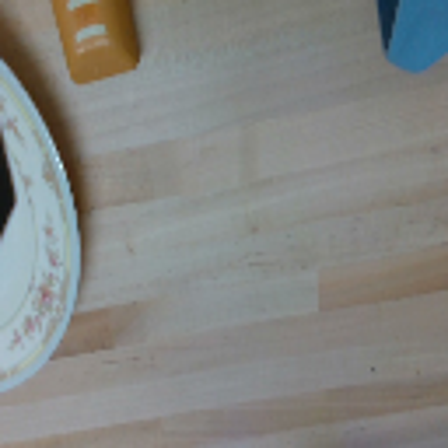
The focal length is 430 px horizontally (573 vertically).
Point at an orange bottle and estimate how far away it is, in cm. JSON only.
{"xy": [99, 36], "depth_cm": 28.9}
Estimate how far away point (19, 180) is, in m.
0.340
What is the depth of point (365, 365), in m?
0.405
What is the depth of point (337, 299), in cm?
38.1
